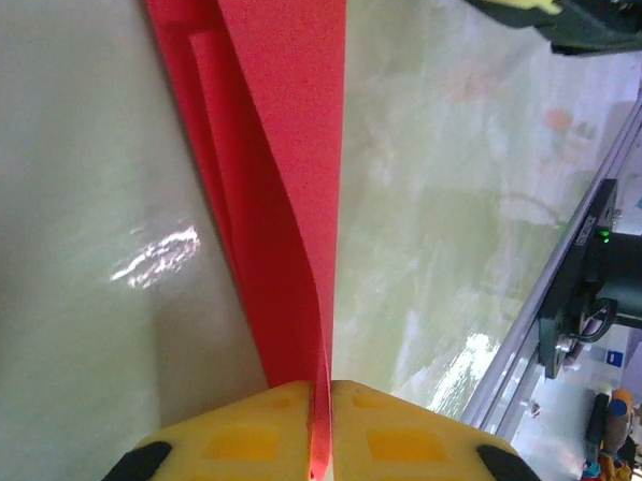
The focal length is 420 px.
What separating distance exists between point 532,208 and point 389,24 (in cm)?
15.9

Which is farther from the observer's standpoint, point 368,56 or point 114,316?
point 368,56

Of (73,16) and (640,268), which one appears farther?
(640,268)

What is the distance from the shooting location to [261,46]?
0.070 m

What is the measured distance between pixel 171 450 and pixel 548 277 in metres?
0.278

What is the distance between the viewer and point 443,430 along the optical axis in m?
0.068

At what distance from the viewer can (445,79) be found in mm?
128

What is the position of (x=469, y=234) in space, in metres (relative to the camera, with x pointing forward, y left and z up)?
(0.162, -0.057, 0.002)

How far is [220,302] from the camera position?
0.077 meters

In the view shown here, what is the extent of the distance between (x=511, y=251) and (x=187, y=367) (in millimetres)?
179

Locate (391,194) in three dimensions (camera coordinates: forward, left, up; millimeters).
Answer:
(115, -19, 12)

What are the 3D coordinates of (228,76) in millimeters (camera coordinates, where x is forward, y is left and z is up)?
(67, 15, 26)

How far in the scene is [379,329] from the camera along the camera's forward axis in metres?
0.122

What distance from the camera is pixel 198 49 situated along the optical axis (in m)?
0.063

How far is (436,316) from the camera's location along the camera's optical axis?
0.495ft

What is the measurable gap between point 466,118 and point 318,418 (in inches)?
4.26

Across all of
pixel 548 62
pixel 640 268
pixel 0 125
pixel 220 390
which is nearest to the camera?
pixel 0 125

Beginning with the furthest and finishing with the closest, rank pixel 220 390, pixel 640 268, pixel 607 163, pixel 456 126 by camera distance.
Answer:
pixel 607 163 → pixel 640 268 → pixel 456 126 → pixel 220 390

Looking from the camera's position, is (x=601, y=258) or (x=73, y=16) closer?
(x=73, y=16)

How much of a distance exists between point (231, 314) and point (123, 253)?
2.5cm

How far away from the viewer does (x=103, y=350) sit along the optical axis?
6.2cm

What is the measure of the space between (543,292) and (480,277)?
0.413 ft

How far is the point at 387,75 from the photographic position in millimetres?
105
